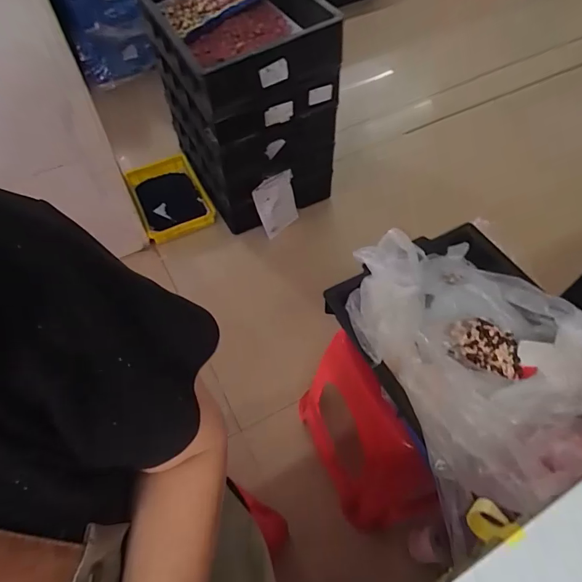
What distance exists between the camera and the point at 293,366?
43.76 inches

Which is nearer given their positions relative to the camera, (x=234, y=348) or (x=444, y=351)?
(x=444, y=351)

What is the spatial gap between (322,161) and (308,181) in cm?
8.5

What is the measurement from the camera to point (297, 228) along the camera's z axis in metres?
1.532

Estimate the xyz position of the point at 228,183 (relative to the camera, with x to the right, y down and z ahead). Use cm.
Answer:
(-19.7, -33.8, 129.7)

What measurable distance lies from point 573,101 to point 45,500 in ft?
7.537

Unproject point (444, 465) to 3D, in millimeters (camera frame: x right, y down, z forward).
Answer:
(168, 192, 450)

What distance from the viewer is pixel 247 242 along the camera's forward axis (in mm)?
1490

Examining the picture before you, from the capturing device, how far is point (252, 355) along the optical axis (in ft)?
3.746

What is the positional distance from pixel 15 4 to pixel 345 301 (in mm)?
897

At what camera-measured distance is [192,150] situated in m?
1.575

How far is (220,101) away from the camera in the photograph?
107.6 centimetres

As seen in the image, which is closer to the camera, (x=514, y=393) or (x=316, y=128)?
(x=514, y=393)

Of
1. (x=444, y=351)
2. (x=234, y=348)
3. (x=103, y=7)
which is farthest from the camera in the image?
(x=103, y=7)

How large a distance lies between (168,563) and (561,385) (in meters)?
0.477

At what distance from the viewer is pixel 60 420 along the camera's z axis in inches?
7.17

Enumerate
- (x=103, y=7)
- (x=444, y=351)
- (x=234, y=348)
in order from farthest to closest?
1. (x=103, y=7)
2. (x=234, y=348)
3. (x=444, y=351)

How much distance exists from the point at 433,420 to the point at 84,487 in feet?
1.229

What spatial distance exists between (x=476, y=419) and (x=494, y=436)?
2.4 cm

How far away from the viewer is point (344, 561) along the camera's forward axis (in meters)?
0.836

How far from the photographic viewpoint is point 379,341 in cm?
55.0

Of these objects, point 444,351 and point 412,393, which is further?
point 444,351

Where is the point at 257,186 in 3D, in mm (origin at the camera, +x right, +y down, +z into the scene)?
(-107, -333, 1318)
